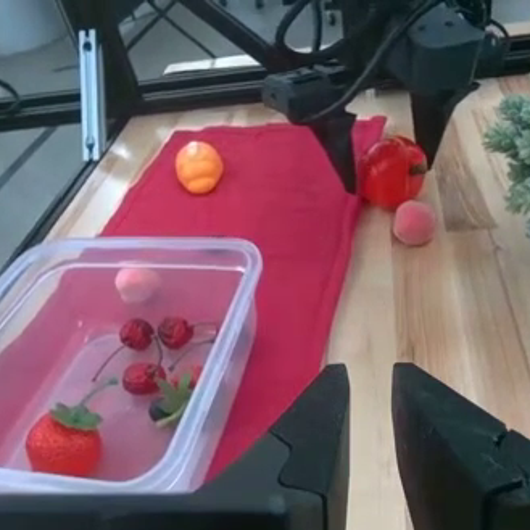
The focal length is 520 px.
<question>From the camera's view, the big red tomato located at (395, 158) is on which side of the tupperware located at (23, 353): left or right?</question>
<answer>Right.</answer>
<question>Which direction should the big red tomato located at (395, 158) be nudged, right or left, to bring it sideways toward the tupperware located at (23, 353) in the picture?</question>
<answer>Left.</answer>
